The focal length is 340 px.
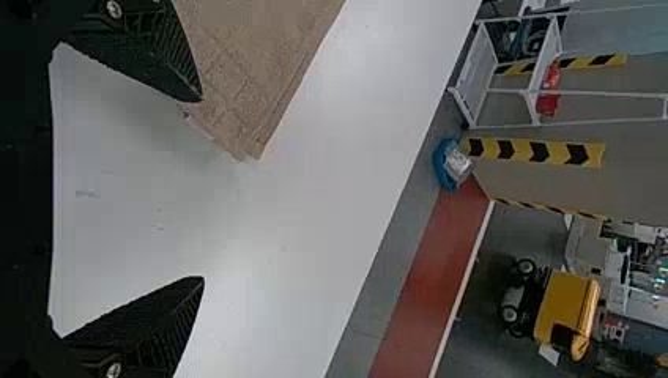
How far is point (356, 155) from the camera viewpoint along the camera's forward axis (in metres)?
0.406

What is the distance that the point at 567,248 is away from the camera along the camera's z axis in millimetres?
5534

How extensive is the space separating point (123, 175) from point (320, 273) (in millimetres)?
225

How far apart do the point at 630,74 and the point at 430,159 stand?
1.158 m

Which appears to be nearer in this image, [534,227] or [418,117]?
[418,117]

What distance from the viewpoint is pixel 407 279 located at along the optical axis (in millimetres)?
2112

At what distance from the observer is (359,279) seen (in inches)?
17.23

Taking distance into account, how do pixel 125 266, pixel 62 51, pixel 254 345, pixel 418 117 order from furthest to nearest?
pixel 418 117 → pixel 254 345 → pixel 125 266 → pixel 62 51

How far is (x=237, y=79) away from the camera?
26.8 cm

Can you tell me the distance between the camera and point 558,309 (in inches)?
126.87

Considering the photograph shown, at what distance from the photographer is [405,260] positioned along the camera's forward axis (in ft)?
6.758

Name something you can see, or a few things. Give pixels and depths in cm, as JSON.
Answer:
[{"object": "yellow cart", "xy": [567, 311], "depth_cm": 317.7}]

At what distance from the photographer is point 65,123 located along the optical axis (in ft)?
0.686

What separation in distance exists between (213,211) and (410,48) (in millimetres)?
332

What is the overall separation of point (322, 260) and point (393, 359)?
6.668 feet

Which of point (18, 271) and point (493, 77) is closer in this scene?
point (18, 271)

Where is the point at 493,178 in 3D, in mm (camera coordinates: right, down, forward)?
(1112, -63, 2450)

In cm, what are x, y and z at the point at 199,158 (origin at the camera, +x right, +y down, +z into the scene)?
(-11.2, -2.3, 27.3)
